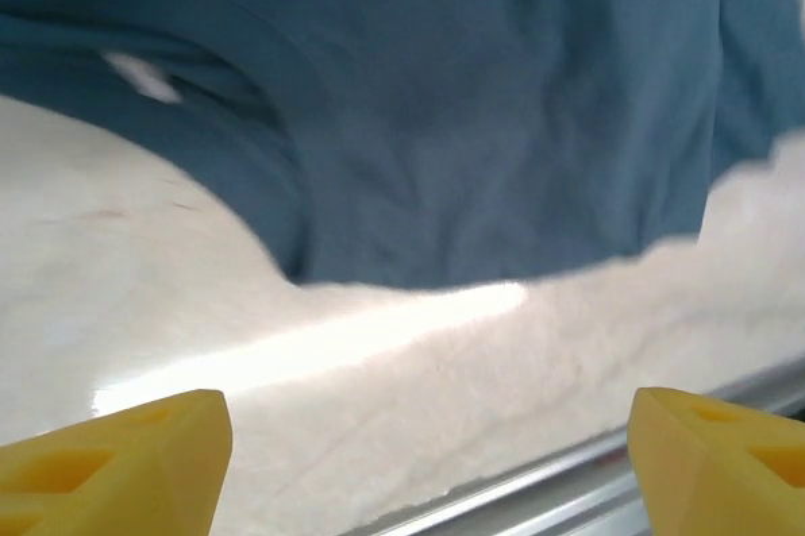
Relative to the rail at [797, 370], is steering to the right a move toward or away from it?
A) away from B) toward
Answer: B) toward
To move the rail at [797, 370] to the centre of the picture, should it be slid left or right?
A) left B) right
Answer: A) left
